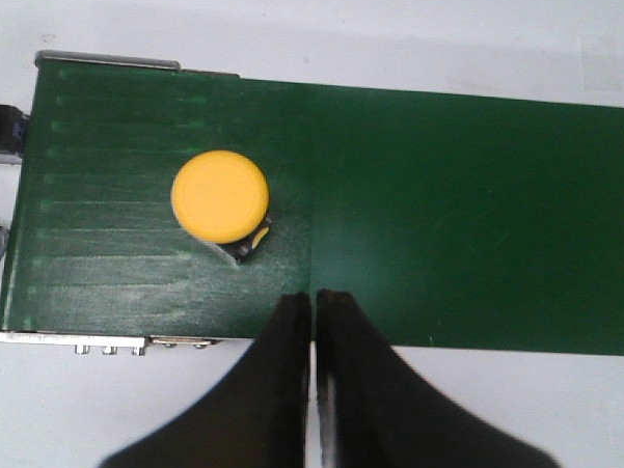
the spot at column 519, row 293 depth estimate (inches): 11.3
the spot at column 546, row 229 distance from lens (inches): 11.6
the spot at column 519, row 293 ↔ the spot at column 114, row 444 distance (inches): 10.1
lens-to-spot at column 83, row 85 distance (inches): 11.1
